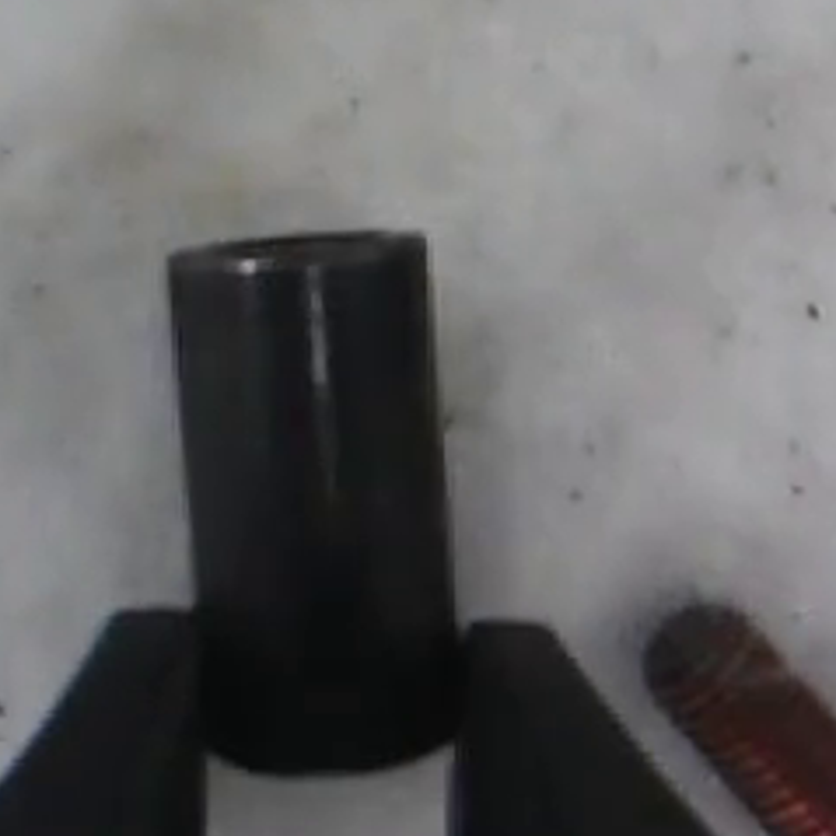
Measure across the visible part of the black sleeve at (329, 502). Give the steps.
Real size ~ 1.7 cm
Opposite edges: (190, 515), (444, 493)
Size in pixels = sqrt((444 - 190)**2 + (515 - 493)**2) = 255 px
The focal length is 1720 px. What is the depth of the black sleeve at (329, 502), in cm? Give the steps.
Depth = focal length * real size / size in pixels = 1720 * 1.7 / 255 = 11.5 cm
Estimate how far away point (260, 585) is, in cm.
11.1
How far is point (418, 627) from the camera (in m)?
0.112
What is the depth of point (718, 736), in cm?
12.9
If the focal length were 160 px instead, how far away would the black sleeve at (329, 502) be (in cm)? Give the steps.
Depth = focal length * real size / size in pixels = 160 * 1.7 / 255 = 1.1 cm
